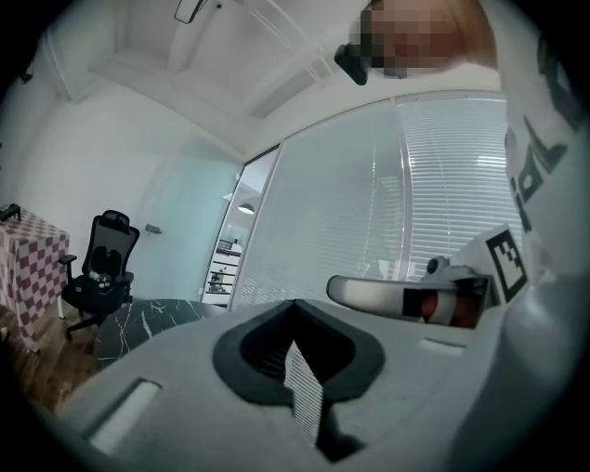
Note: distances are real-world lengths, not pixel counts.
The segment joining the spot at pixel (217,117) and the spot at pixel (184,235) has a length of 1.75 m.
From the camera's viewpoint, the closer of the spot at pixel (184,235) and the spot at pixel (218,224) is the spot at pixel (184,235).
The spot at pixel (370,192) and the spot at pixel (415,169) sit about 0.26 m from each other.
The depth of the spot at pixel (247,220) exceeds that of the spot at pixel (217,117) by 2.20 m.
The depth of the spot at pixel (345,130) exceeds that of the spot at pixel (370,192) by 0.22 m.
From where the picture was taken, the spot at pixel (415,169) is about 0.51 m away.
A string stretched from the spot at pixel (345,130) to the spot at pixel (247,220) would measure 3.35 m.
